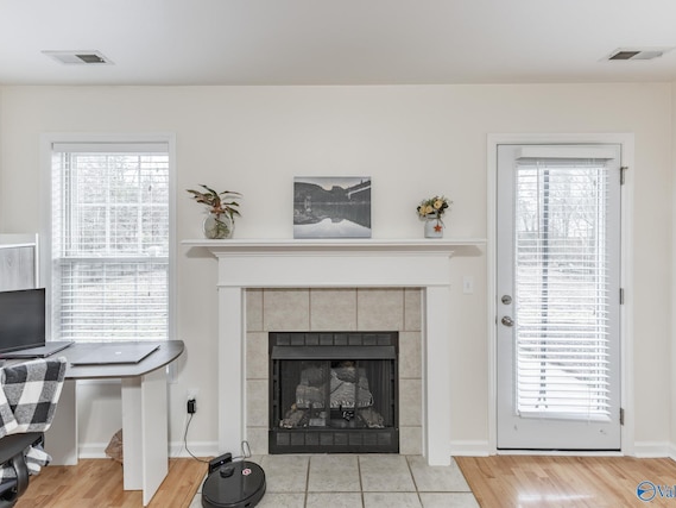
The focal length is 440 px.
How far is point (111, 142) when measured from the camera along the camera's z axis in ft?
9.68

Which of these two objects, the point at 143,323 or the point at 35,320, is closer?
the point at 35,320

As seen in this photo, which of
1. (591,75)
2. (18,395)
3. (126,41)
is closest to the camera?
(18,395)

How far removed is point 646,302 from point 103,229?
3764 millimetres

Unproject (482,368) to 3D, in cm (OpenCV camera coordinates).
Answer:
(100, 79, 302)

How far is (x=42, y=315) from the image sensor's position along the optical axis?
8.46ft

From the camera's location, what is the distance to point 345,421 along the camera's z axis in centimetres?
306

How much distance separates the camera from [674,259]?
9.75 ft

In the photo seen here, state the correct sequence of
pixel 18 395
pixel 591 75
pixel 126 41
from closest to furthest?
pixel 18 395
pixel 126 41
pixel 591 75

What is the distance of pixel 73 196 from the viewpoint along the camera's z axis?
301 centimetres

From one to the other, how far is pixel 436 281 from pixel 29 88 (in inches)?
120

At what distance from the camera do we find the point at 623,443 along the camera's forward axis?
9.82 ft

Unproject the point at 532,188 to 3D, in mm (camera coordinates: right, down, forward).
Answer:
(1317, -442, 2978)

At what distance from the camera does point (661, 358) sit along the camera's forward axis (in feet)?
9.89

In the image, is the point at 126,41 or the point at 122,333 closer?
the point at 126,41

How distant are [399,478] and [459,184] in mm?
1932

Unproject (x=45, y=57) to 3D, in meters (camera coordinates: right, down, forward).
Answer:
(-1.67, -1.12, 2.47)

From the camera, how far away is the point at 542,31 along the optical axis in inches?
86.9

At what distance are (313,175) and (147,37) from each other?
1.25 metres

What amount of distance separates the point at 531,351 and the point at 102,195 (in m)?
3.13

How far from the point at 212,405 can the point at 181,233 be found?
120 cm

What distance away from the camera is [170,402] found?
299 centimetres

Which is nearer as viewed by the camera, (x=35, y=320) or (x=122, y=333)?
(x=35, y=320)
